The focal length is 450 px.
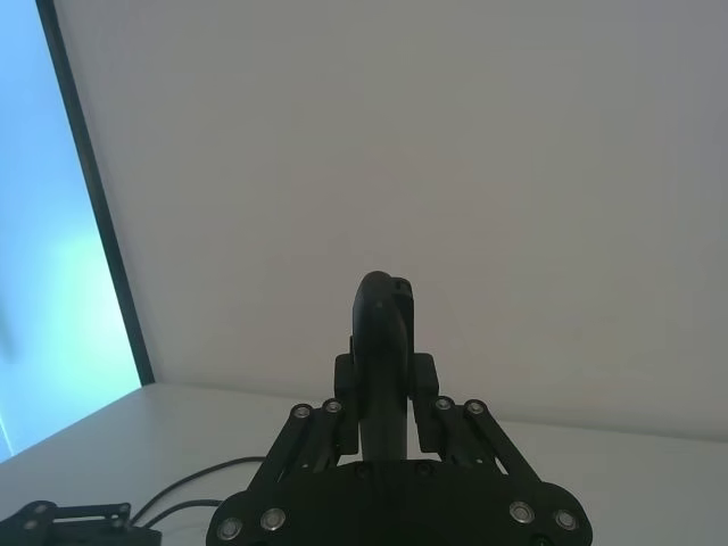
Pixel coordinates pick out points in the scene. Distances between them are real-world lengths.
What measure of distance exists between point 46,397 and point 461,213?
117.8 cm

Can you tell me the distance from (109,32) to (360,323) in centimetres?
69.0

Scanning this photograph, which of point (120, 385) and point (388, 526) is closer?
point (388, 526)

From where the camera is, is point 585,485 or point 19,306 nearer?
point 585,485

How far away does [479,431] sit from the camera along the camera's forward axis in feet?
0.456

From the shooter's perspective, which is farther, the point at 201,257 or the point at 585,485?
the point at 201,257

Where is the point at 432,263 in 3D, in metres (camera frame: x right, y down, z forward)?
(0.075, -0.012, 0.498)

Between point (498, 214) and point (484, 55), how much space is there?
152mm

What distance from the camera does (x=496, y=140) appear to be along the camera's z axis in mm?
437

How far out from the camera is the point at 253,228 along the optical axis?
598 millimetres

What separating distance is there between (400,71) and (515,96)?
12.0 centimetres

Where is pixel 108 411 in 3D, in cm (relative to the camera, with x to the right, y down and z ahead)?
(-39.5, 21.1, 68.5)

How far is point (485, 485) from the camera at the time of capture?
104 mm

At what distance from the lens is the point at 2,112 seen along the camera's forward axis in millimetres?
910

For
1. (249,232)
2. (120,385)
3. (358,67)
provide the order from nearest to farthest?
(358,67) → (249,232) → (120,385)

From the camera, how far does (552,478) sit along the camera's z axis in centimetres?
39.3

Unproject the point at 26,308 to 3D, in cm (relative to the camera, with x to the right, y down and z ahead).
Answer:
(-80.5, 8.3, 105.6)

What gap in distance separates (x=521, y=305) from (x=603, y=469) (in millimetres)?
165

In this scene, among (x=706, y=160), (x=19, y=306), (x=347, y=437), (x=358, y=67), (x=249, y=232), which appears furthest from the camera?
(x=19, y=306)

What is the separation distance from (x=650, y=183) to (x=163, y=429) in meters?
0.629

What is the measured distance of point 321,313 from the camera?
22.97 inches

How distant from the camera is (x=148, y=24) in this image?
23.22 inches

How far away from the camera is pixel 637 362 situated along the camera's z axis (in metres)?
0.429
